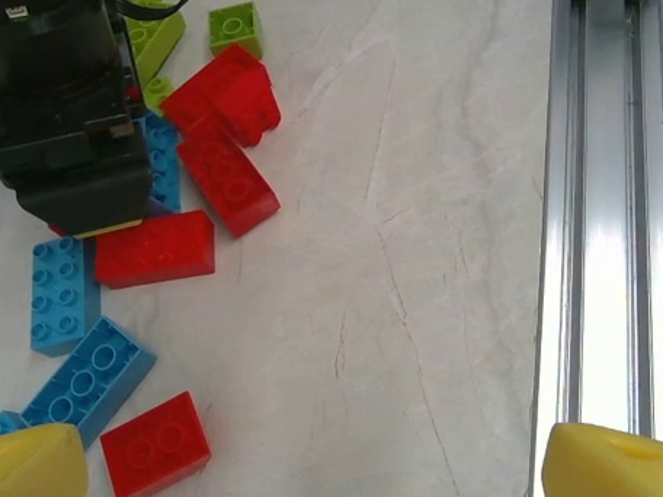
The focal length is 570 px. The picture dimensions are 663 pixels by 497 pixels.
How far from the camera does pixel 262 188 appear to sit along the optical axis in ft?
1.025

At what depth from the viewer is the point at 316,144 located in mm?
343

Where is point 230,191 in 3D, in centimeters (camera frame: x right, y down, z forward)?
(-5.6, -3.2, 31.4)

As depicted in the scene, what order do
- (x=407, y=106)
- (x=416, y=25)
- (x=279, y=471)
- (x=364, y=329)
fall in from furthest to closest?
(x=416, y=25) → (x=407, y=106) → (x=364, y=329) → (x=279, y=471)

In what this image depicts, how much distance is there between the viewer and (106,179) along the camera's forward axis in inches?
10.34

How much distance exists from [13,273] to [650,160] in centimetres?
37.0

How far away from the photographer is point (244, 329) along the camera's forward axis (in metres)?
0.302

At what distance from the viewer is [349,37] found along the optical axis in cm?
37.3

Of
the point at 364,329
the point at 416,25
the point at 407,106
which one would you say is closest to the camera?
the point at 364,329

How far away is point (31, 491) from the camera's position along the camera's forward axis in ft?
0.248

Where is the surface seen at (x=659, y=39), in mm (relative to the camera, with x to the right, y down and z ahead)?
(191, -122, 335)

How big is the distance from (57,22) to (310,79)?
17.9 centimetres

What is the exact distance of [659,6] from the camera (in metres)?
0.345

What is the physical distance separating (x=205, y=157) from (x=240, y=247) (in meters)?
0.056

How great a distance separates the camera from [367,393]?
11.00 inches

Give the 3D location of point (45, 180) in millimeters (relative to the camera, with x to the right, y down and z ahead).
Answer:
(-132, -31, 257)

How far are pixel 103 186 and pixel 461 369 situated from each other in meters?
0.191

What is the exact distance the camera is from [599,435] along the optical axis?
0.084m

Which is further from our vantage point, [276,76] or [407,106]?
[276,76]

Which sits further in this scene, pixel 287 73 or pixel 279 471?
pixel 287 73

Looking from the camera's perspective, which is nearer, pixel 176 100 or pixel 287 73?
pixel 176 100

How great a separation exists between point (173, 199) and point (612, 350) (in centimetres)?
24.1

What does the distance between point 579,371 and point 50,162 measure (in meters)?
0.258
